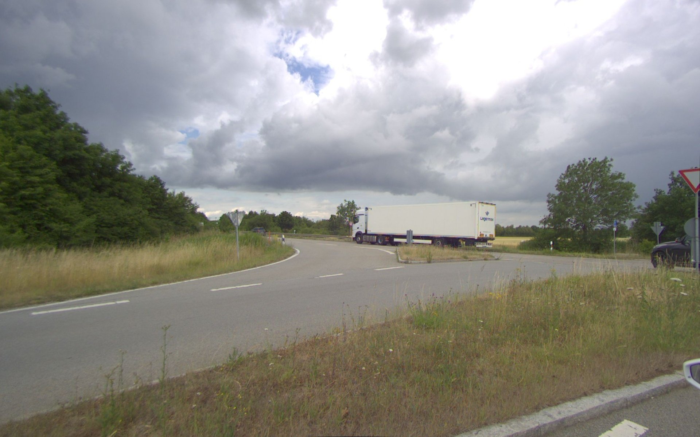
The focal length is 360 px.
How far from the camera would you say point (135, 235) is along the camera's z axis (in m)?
24.5

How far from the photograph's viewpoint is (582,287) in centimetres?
771

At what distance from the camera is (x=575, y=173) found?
32.8 metres

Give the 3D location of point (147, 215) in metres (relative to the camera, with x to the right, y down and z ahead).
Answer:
(-16.15, -0.45, 28.25)

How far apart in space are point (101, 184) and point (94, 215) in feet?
14.6

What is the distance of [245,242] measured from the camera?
22.4 m

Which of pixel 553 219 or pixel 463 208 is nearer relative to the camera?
pixel 463 208

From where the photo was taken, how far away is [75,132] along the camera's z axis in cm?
2302

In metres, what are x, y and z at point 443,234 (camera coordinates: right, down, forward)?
(7.82, 1.12, 30.78)

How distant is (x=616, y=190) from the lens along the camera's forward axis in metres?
32.2

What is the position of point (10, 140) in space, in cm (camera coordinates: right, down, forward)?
(-1829, -417, 1916)

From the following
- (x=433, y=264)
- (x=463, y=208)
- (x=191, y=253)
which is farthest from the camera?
(x=463, y=208)

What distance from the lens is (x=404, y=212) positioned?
34.8m

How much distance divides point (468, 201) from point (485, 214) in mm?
1751

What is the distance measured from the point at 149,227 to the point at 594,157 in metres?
38.5

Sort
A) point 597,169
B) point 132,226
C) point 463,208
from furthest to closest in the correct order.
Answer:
1. point 597,169
2. point 463,208
3. point 132,226

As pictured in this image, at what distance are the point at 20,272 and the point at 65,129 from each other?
17263 mm

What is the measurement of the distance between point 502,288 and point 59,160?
1030 inches

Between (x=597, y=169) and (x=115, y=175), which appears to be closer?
(x=115, y=175)

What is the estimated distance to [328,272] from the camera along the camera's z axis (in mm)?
11646

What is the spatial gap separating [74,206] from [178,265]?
10873mm

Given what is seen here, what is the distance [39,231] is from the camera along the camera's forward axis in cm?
1880

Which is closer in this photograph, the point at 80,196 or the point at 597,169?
the point at 80,196
